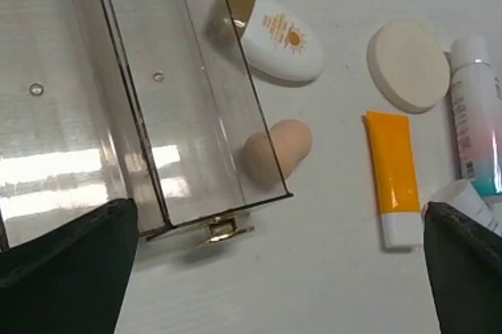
Estimate the orange tube @ (393, 163)'s real width, not how big it looks in the image.
A. 1.8 cm
B. 0.5 cm
C. 1.0 cm
D. 3.4 cm
D
Estimate the physical length of the orange tube @ (393, 163) from the picture.
A. 11.4 cm
B. 6.7 cm
A
